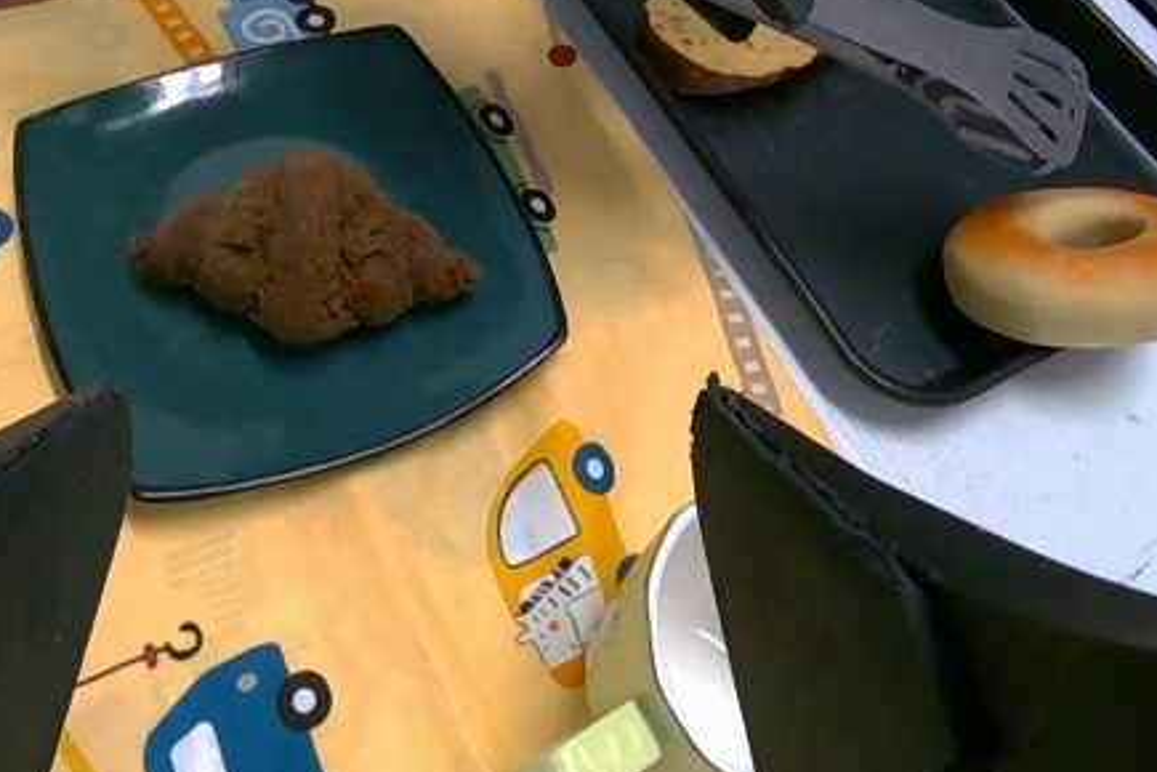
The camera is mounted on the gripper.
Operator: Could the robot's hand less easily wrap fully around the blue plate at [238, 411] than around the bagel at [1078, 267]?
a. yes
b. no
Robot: a
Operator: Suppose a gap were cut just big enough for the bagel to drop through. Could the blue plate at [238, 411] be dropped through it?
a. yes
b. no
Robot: b
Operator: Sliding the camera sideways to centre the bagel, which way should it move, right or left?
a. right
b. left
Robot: a
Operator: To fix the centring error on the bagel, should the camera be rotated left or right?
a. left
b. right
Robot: b
